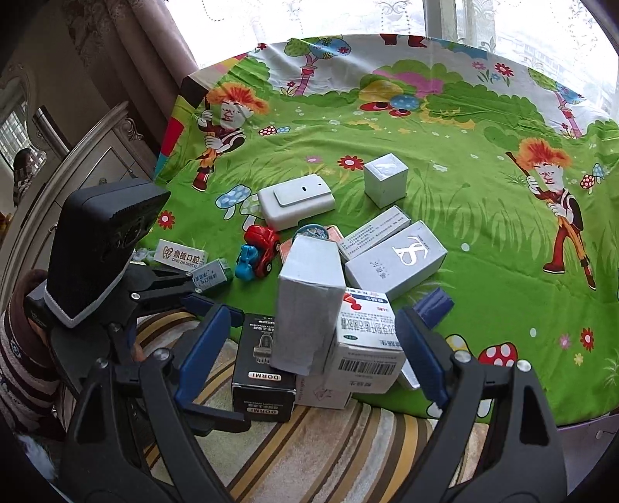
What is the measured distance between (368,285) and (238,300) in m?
0.140

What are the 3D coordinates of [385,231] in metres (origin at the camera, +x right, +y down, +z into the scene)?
(0.065, -0.008, 0.210)

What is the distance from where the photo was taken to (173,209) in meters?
0.320

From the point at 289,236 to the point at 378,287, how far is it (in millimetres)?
126

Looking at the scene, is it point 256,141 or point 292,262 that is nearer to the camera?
point 292,262

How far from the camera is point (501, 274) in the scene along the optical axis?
18.8 cm

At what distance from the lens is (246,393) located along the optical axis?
11.4 cm

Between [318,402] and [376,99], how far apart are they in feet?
1.579

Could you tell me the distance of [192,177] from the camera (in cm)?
34.7

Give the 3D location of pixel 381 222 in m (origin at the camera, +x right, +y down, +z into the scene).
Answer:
(0.063, -0.017, 0.216)

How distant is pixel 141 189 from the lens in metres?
0.103

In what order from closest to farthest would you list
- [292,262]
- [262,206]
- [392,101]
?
[292,262] → [262,206] → [392,101]

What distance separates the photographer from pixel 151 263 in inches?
10.91

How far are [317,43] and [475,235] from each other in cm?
54.1

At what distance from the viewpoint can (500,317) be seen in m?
0.168

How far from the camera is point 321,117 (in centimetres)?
41.2

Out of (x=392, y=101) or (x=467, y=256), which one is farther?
(x=392, y=101)
